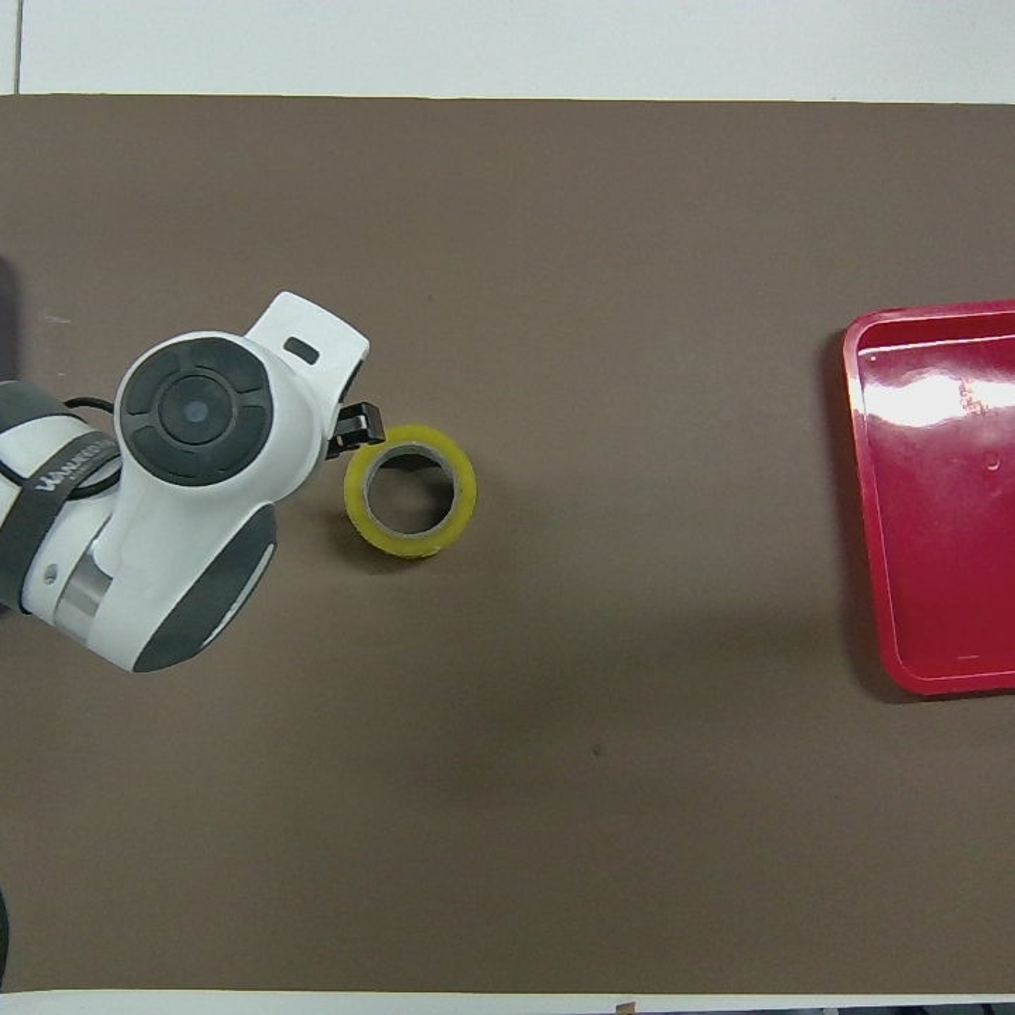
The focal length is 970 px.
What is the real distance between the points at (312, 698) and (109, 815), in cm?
20.1
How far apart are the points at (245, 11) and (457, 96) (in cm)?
21.8
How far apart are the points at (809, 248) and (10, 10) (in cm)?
77.9
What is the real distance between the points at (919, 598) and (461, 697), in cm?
40.9
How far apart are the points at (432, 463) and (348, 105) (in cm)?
34.4
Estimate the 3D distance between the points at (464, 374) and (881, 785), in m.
0.509
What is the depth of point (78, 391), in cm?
87.0
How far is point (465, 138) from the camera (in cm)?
88.8
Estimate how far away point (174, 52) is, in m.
0.909
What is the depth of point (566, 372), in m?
0.874
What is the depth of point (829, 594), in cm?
84.6
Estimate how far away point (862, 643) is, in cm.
84.3
